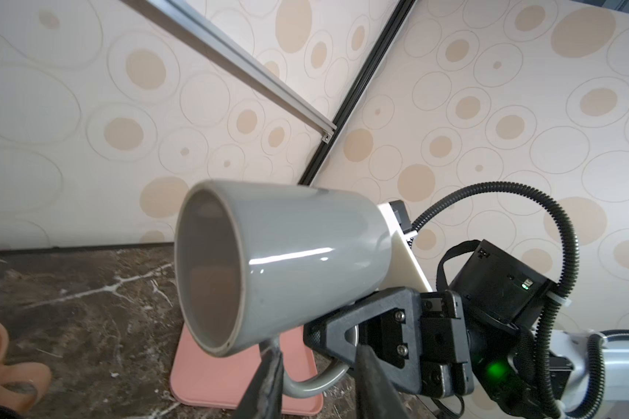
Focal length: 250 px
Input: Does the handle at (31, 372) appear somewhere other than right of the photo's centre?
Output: yes
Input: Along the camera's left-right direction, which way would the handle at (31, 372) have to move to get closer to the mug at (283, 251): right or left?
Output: right
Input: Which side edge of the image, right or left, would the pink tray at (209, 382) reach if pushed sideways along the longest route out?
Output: right
